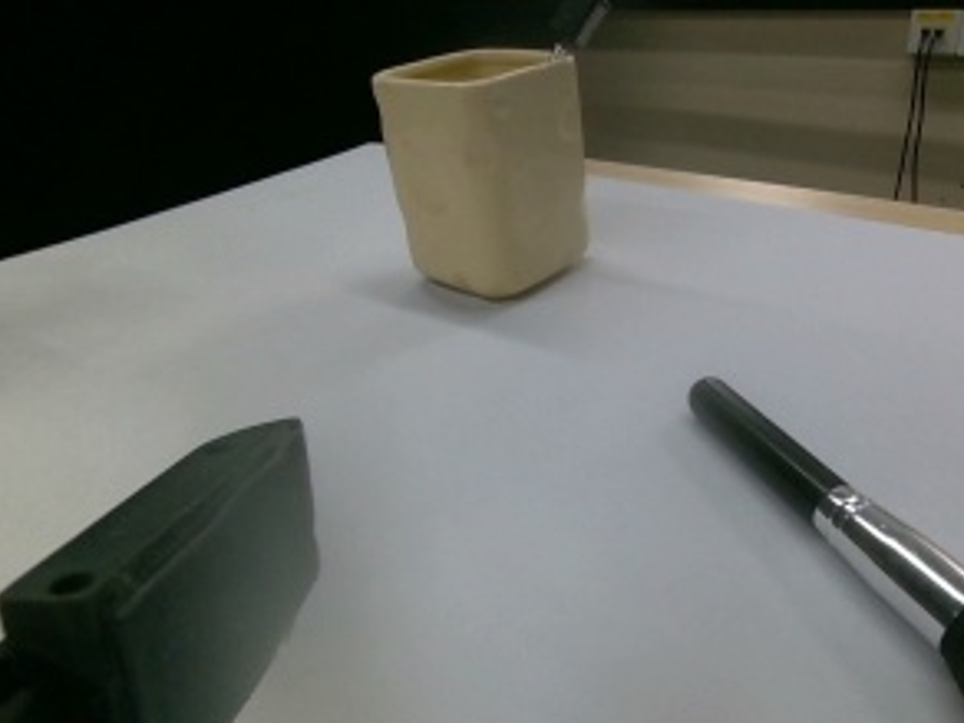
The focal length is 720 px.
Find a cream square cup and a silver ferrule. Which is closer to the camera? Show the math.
Cream square cup: pixel (480, 107), depth: about 31.6 cm
Silver ferrule: pixel (912, 572), depth: about 18.5 cm
Compare the depths: 18.5 < 31.6
Closer: silver ferrule
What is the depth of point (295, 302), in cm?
39.3
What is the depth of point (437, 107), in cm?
32.1
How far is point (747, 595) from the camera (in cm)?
20.2
